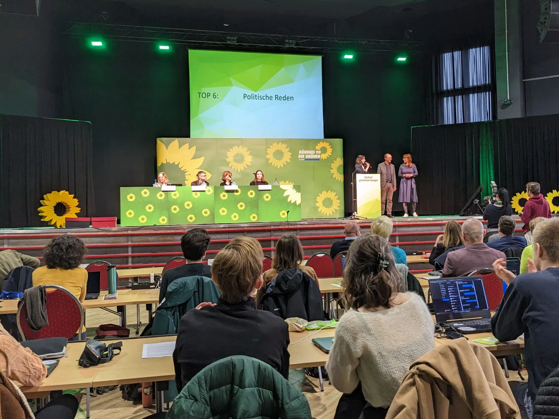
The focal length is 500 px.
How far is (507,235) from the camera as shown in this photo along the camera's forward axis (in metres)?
4.51

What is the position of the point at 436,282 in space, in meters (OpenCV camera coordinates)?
(0.87, 0.41, 2.75)

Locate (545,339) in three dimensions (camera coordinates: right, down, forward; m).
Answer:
(1.05, 0.51, 1.93)

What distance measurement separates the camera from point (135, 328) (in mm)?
5822

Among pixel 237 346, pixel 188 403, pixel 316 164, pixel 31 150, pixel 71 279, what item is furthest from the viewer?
pixel 316 164

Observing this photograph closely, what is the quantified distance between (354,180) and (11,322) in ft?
25.1

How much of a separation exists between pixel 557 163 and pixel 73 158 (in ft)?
34.2

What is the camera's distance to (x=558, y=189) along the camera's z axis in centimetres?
1075

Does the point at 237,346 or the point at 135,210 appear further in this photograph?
the point at 135,210

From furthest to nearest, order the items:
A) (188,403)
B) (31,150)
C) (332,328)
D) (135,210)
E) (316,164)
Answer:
(316,164) > (31,150) > (135,210) > (332,328) > (188,403)

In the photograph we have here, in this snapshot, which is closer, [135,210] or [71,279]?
[71,279]

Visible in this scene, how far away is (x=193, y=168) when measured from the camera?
37.0 feet

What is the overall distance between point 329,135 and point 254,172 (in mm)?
2387

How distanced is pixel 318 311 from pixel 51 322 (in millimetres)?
1688

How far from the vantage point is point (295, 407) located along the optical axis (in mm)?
1414

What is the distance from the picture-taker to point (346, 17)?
1237 centimetres

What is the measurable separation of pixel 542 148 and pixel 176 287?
10.4 metres

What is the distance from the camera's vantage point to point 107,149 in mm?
11240

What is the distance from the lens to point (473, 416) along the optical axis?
1240 mm

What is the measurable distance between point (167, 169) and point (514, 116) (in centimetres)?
799

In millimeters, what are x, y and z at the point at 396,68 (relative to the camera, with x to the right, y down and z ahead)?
(3007, -3627, 12604)

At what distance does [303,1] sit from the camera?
37.1 feet

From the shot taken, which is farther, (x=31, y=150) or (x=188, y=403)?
(x=31, y=150)
